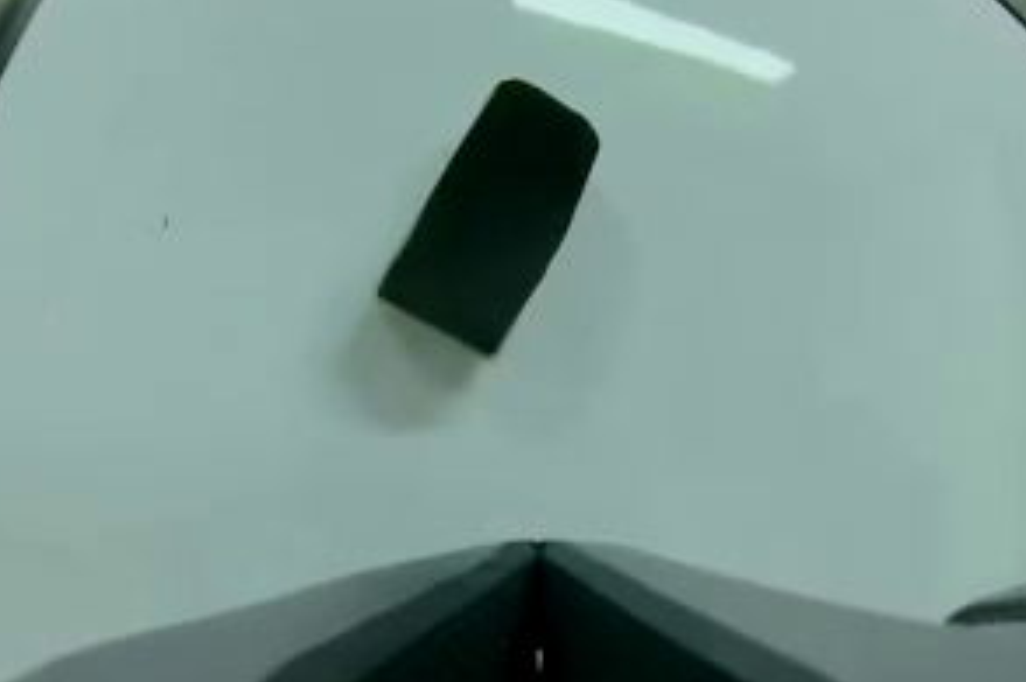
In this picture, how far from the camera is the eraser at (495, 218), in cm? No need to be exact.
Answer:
19 centimetres
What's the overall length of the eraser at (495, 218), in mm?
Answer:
101 millimetres
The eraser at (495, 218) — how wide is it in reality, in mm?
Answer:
51 millimetres
